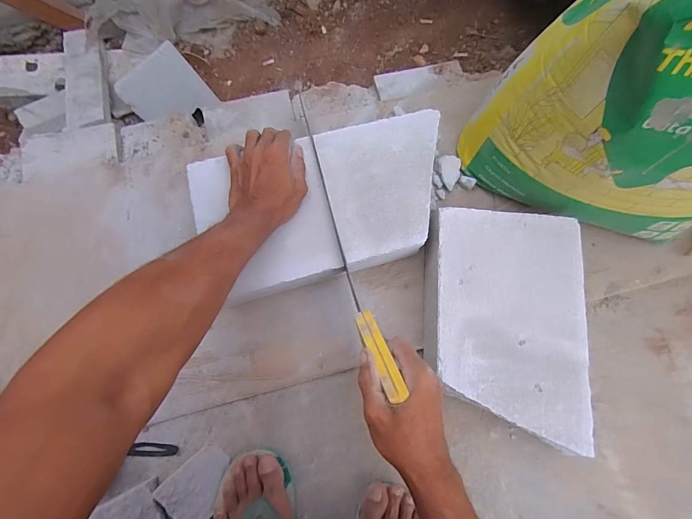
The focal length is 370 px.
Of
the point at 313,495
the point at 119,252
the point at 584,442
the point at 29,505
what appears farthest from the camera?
the point at 119,252

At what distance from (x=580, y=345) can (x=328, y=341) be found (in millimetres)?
332

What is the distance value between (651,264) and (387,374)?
18.74 inches

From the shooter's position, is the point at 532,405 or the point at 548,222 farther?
the point at 548,222

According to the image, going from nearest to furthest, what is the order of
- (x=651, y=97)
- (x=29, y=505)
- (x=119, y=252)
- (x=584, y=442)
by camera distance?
1. (x=29, y=505)
2. (x=651, y=97)
3. (x=584, y=442)
4. (x=119, y=252)

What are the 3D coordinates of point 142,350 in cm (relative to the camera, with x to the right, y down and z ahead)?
(-14.5, 6.4, 26.2)

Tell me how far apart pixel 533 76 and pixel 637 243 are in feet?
1.08

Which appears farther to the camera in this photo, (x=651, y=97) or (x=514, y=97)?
(x=514, y=97)

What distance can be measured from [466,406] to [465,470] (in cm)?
8.2

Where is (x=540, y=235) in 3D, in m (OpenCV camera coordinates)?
(0.264, -0.032, 0.497)

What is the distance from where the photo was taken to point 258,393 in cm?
52.6

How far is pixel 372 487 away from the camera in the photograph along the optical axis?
481mm

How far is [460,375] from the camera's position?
460 millimetres

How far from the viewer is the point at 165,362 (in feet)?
0.92

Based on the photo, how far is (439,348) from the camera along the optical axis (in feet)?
1.53

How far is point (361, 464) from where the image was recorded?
0.51 meters

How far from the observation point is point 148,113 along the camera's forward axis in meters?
0.83

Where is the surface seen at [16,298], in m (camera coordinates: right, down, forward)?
(-0.483, 0.056, 0.540)

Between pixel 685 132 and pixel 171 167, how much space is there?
651 millimetres

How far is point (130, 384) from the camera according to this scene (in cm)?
24.6

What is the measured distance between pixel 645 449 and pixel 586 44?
539mm

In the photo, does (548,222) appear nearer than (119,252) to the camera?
Yes

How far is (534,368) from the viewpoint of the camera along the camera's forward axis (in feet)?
1.52
